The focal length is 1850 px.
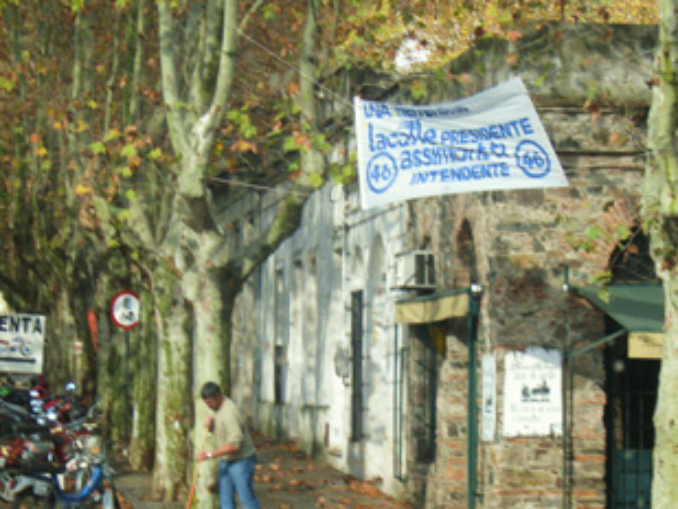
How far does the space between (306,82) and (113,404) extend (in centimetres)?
1582

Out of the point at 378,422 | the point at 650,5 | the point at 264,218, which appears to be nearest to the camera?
the point at 378,422

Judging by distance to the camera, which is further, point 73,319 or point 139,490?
point 73,319

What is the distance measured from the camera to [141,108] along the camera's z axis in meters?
29.3

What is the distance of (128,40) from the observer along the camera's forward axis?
91.2ft

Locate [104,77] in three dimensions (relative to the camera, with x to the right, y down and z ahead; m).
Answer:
(-4.12, -3.09, 32.68)

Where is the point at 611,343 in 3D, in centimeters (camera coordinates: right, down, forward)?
(317, 104, 2156)

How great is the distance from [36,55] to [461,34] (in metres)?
19.8

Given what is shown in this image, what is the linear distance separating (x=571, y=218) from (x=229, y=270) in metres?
3.95

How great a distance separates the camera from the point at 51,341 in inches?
2049

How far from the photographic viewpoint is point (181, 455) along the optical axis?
24071 mm

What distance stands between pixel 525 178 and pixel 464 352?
15.2 feet

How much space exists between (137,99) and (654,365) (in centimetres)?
888

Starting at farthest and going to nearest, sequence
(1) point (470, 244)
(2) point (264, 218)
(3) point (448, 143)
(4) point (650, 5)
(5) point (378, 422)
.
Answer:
(4) point (650, 5)
(2) point (264, 218)
(5) point (378, 422)
(1) point (470, 244)
(3) point (448, 143)

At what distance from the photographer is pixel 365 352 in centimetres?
2958

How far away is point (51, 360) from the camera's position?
5139 centimetres

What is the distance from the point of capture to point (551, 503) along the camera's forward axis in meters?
21.0

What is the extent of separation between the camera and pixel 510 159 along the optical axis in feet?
62.5

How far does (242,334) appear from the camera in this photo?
4448cm

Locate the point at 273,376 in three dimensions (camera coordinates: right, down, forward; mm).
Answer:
(-1419, 2624, 39876)

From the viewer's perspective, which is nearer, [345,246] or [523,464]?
[523,464]

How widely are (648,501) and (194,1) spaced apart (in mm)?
8346

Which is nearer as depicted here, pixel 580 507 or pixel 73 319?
pixel 580 507
